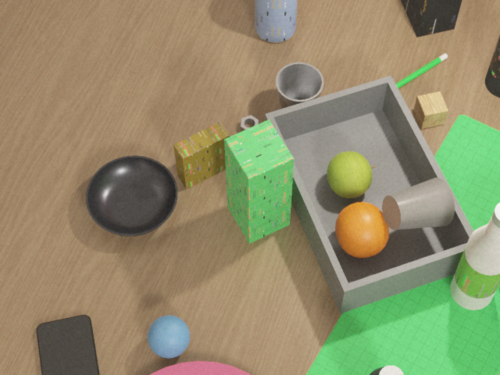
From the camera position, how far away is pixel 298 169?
1.523 m

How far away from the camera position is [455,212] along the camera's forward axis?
1408mm

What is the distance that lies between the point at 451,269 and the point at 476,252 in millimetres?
132

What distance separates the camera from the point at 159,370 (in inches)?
53.32

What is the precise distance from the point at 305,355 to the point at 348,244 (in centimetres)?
16.3

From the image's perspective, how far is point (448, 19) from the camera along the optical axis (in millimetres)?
1627

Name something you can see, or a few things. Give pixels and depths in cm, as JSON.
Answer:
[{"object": "ball", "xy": [169, 336], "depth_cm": 133.8}]

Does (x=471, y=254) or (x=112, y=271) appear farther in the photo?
(x=112, y=271)

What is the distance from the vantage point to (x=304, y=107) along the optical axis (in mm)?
1491

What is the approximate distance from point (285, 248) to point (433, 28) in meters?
0.457

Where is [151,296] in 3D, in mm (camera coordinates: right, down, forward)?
(-138, 152, 1426)

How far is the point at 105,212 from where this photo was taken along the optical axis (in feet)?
4.868

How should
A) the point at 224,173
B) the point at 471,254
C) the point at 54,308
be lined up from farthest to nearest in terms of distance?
the point at 224,173 > the point at 54,308 > the point at 471,254

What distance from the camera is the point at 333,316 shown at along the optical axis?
4.627 ft

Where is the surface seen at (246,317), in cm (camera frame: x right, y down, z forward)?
(-0.5, 18.0, 141.0)

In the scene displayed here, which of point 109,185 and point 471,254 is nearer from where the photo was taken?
point 471,254

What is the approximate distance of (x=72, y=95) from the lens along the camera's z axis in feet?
5.231

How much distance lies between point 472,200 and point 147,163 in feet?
1.580
